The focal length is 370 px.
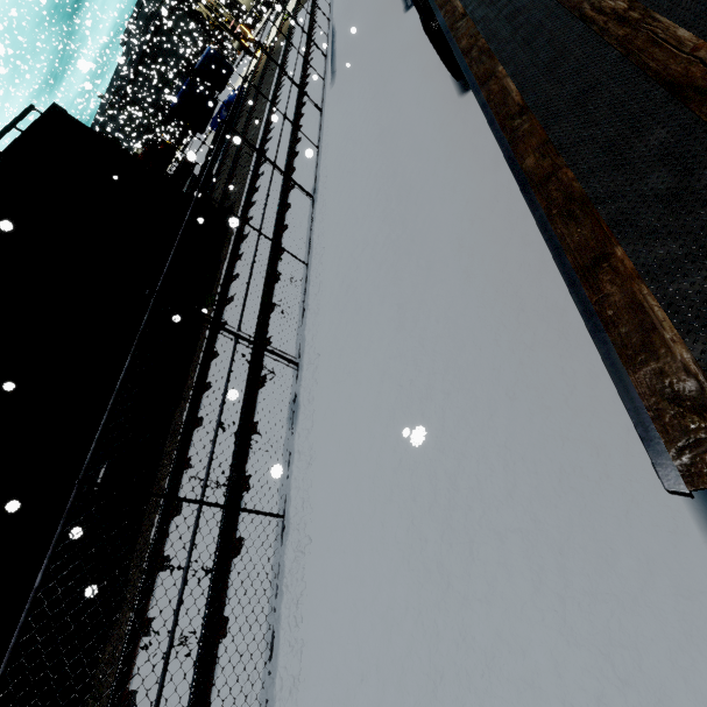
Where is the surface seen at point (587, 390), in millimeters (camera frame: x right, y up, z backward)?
(1822, -288, -2871)

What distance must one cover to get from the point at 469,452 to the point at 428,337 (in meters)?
1.37

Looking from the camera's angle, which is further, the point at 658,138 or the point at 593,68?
the point at 593,68

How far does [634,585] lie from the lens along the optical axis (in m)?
2.25

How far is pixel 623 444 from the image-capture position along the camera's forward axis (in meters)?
2.57

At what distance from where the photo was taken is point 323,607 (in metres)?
3.44

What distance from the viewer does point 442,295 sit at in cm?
432

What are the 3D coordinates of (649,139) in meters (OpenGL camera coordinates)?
(1.32, 0.96, -1.63)

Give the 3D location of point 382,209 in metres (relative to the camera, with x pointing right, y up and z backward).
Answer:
(0.48, 2.34, -5.99)

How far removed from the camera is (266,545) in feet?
13.8

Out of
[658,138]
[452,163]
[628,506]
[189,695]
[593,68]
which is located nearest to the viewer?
[658,138]

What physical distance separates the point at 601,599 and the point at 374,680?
5.80 ft

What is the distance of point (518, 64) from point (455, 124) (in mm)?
3618

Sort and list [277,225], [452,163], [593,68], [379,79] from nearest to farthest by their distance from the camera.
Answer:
[593,68]
[452,163]
[277,225]
[379,79]

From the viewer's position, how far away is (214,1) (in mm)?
28452

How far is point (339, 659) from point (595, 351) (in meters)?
3.28

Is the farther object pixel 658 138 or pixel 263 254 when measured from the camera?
pixel 263 254

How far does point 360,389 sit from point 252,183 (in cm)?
982

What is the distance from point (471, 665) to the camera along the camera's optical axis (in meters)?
2.53

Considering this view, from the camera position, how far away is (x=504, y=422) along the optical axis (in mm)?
3178

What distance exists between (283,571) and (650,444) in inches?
148

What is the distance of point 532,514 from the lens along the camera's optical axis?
9.01 ft
